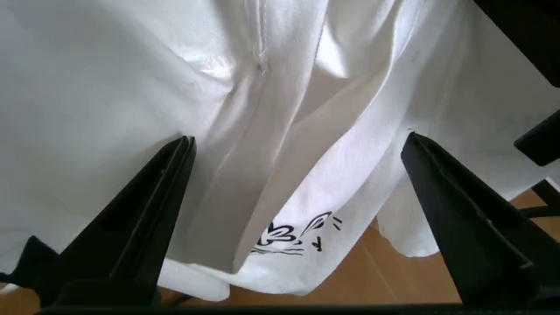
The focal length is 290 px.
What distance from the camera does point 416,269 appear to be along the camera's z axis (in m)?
1.203

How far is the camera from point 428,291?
45.21 inches

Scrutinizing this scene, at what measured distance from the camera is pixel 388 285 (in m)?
1.181
